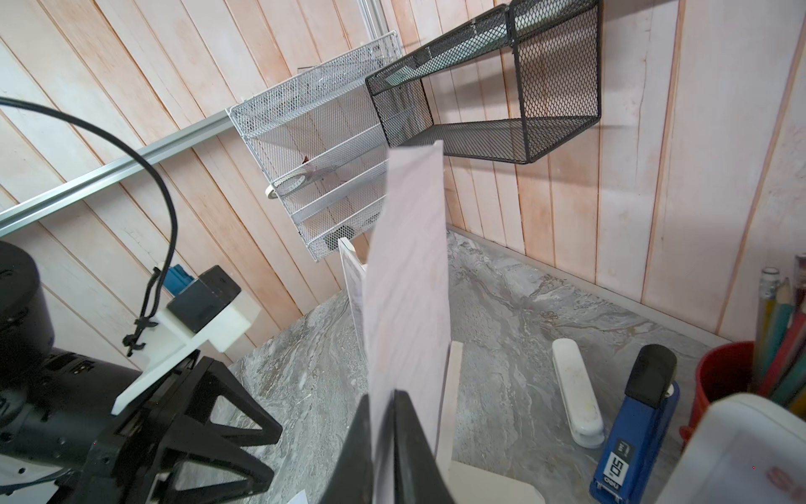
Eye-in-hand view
1. is the white stapler at (x=575, y=393) over 6cm wide
no
2. need distance the blue stapler at (x=632, y=429) to the white stapler at (x=575, y=393)
Use cm. Answer in a sentence.
My estimate is 5.3cm.
3. Compare the depth of the white stapler at (x=575, y=393) and the blue stapler at (x=632, y=429). Which is farther? Tell me briefly.
The white stapler.
4. i need the depth for the red pencil cup at (x=719, y=379)
Use cm. Tell me briefly.
23.1cm from the camera.
